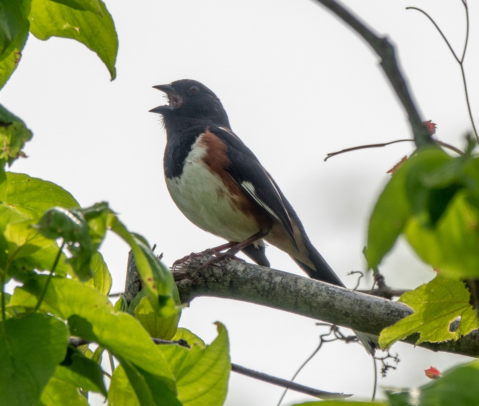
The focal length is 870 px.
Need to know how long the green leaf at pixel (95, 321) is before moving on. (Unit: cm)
10.9
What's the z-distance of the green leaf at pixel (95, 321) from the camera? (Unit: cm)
54.6
